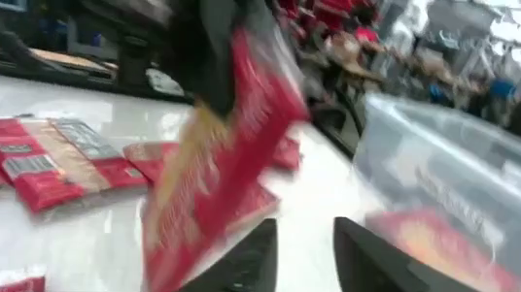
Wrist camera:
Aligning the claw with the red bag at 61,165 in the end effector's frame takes 207 mm left and 36 mm down.
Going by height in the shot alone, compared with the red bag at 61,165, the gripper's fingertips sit lower.
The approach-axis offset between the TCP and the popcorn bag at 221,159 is 49 mm.
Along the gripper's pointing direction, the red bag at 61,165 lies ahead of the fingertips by 176 mm.
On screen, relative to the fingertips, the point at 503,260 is lower.
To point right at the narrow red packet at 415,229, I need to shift 113 mm right and 84 mm down.
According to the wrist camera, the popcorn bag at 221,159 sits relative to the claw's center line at 10 mm up.
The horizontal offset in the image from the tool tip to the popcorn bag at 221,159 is 36 mm left.
